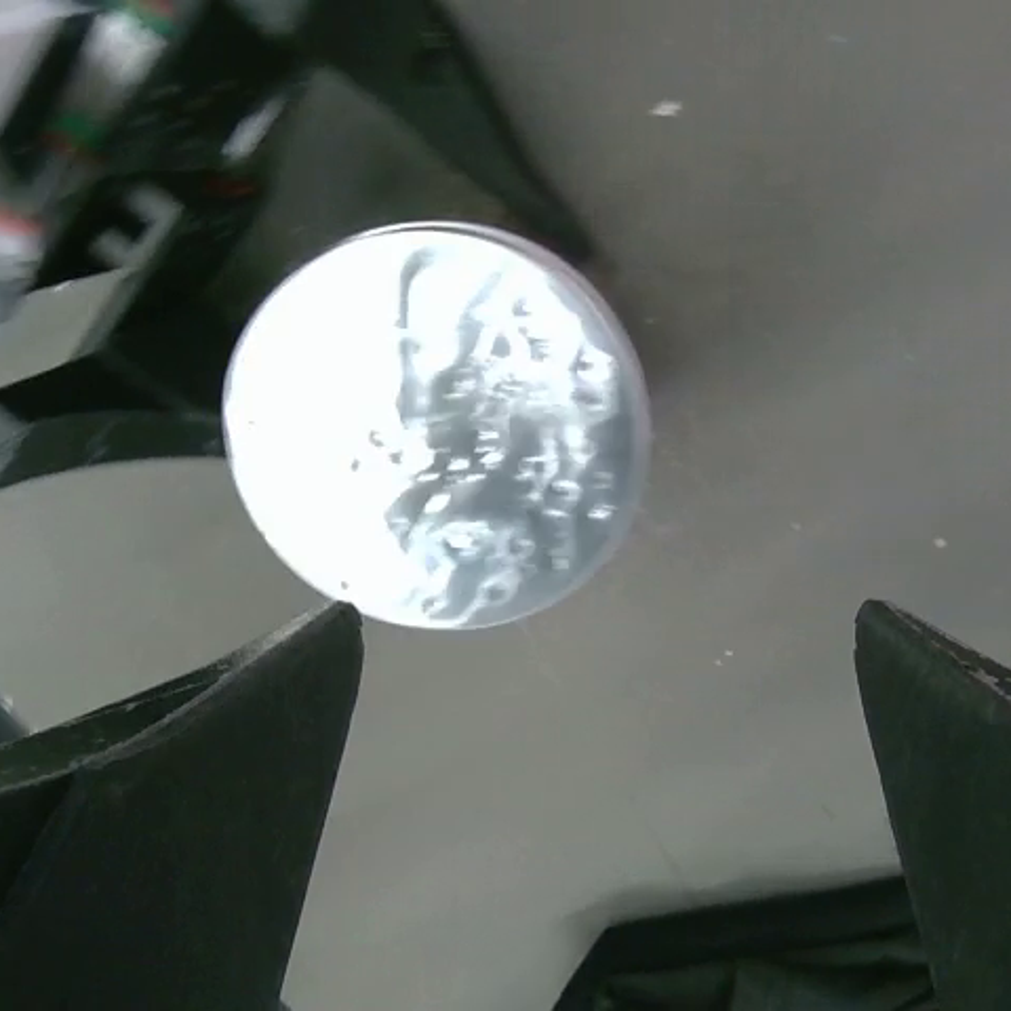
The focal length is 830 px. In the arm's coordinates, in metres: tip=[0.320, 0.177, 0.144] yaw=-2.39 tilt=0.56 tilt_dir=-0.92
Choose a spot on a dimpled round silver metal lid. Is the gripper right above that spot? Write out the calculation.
Dimpled round silver metal lid: pixel (439, 430)
Going straight down, the gripper lands at: (599, 563)
Error right in the picture ≈ -0.032 m
Error up in the picture ≈ 0.029 m
Picture right, in the arm's axes = (cos(yaw), sin(yaw)) = (cos(-2.39), sin(-2.39)) = (-0.731, -0.683)
Picture up, in the arm's axes = (-sin(yaw), cos(yaw)) = (0.683, -0.731)
Move = error right × picture right + error up × picture up = -0.032 × (-0.731, -0.683) + 0.029 × (0.683, -0.731) = (0.043, 0.001) m
New position = tip + move = (0.320, 0.177) + (0.043, 0.001) = (0.363, 0.178) m
Length of the move = √(0.043² + 0.001²) = 0.043 m
Lined up (within 0.02 m)? 0.043 ≥ 0.02, so no
